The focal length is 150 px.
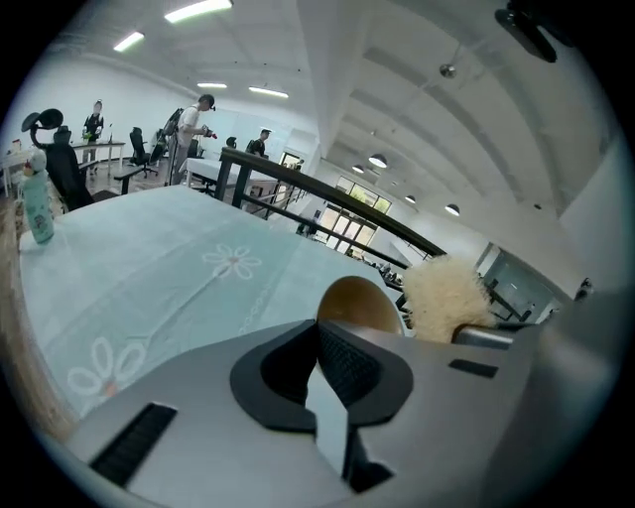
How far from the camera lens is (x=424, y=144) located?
10.674 ft

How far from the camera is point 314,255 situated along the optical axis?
23.76 inches

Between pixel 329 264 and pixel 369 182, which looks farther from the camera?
pixel 369 182

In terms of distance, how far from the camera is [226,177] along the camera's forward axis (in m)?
0.797

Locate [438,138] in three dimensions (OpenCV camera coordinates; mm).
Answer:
(3199, -2849, 2693)

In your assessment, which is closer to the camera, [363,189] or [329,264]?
[329,264]

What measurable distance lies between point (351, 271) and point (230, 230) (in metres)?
0.507

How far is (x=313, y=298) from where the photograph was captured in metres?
0.393

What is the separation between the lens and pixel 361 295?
14.6 cm

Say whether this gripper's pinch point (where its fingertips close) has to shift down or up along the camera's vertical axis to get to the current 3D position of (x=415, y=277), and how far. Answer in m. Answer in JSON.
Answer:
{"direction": "up", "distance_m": 0.027}

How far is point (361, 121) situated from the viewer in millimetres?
3736

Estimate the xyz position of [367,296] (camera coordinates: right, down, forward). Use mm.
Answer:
(54, 51, 146)

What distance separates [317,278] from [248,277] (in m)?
0.218

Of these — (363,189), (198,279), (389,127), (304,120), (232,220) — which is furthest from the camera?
(363,189)

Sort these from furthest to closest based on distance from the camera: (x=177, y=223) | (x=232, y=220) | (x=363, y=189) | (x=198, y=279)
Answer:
(x=363, y=189) → (x=232, y=220) → (x=177, y=223) → (x=198, y=279)

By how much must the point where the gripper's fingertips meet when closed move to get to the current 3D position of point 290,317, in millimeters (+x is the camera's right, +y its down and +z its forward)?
(-63, 103, 198)

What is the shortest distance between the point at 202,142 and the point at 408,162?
7.503 metres

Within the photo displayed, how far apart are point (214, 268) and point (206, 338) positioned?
0.182 metres

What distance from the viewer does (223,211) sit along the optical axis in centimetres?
59.5

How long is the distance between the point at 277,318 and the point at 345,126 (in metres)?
6.132

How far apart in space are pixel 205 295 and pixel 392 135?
5600mm

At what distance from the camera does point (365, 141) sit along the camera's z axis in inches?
186.13

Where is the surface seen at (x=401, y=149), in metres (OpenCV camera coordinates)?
(2.919, -3.337, 4.115)

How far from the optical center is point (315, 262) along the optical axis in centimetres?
55.6

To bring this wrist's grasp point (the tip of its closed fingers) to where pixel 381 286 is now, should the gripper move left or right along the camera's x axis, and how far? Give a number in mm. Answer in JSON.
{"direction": "right", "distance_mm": 285}

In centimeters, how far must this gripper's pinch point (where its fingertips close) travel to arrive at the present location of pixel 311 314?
25.6

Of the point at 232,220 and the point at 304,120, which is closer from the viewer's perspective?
the point at 232,220
